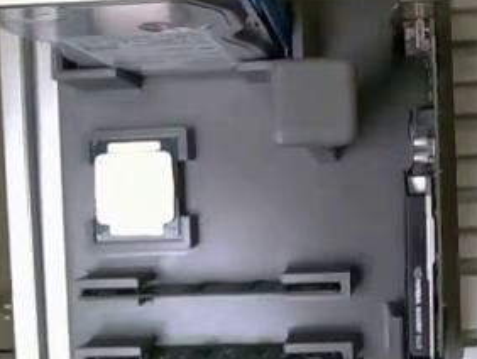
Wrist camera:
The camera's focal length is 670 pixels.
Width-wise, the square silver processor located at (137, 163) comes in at 4.8 centimeters.
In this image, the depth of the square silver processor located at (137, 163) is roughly 35.1 centimeters.
